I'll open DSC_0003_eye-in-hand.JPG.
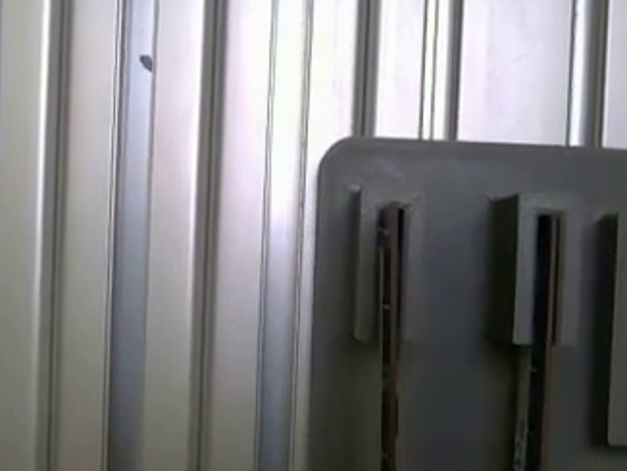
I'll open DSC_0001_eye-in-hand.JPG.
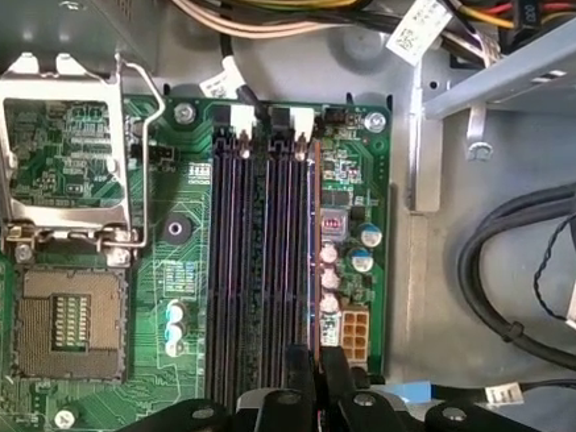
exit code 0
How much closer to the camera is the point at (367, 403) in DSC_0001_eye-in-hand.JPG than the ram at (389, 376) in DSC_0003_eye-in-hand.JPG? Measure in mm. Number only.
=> 68
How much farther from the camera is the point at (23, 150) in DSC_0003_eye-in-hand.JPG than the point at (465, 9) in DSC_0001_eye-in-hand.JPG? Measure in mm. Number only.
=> 30
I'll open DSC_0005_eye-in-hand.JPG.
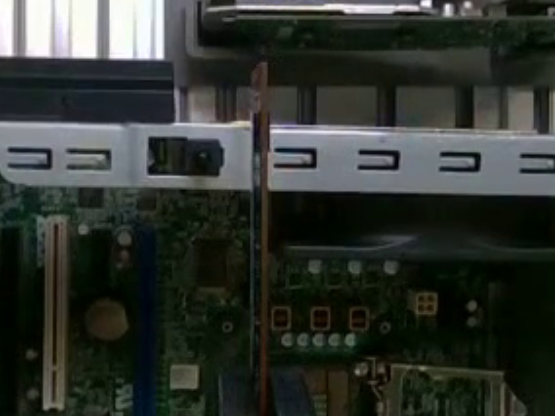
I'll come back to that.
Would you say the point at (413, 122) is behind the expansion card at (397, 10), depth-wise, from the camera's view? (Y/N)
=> Y
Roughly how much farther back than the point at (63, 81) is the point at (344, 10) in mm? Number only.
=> 69
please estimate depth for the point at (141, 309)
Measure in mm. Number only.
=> 353
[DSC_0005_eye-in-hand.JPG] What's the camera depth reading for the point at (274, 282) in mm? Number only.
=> 366
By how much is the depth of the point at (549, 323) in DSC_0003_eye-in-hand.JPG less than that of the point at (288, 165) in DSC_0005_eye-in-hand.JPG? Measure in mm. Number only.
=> 34
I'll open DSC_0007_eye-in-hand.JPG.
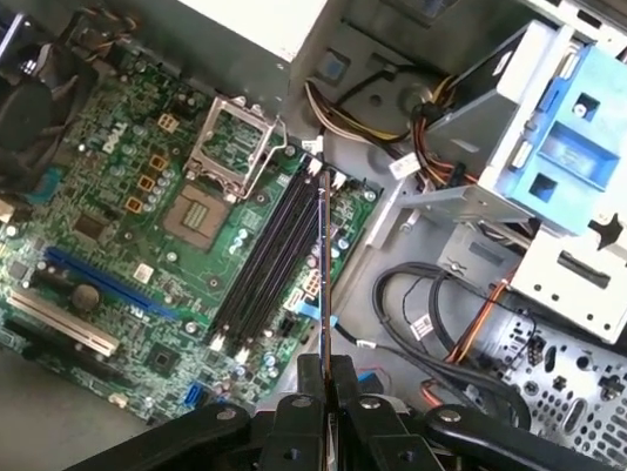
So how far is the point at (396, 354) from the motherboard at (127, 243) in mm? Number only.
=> 232
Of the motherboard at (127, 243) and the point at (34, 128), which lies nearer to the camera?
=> point at (34, 128)
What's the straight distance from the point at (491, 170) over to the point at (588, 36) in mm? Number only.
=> 79
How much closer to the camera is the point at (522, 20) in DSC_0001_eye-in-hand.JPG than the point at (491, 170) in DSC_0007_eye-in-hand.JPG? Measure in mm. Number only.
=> 51
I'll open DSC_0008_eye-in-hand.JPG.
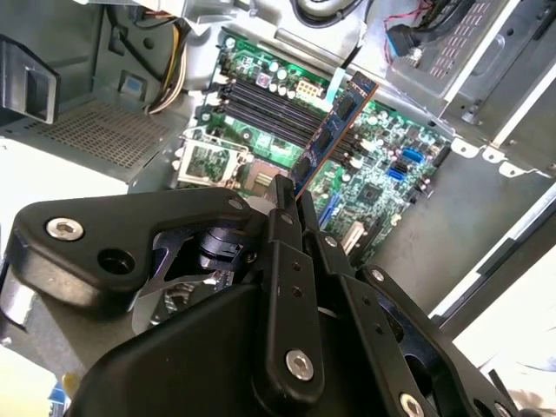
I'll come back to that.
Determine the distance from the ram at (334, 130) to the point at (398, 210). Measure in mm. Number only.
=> 254
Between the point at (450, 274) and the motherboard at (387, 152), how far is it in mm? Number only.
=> 133
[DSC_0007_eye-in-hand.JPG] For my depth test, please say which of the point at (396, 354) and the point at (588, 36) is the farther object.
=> point at (396, 354)
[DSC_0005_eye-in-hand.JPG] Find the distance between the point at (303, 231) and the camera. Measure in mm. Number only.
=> 229
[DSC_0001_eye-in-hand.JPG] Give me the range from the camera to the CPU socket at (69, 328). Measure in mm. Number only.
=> 193
